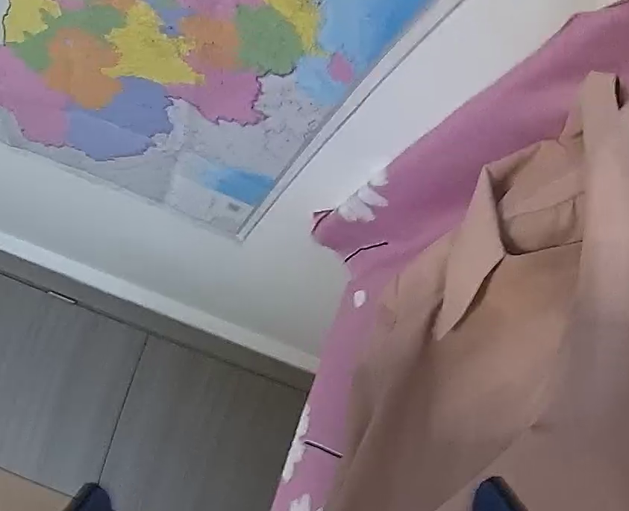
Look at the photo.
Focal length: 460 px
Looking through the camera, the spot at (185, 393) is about 142.1 cm away.
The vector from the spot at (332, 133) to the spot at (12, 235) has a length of 134.7 cm.
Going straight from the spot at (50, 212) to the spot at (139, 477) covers 90.5 cm.
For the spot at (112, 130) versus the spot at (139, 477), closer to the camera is the spot at (112, 130).
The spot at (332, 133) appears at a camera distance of 51.1 cm.
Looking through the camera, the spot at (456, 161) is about 44.5 cm away.
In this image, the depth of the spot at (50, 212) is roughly 104.3 cm.
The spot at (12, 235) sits 134.7 cm from the camera.
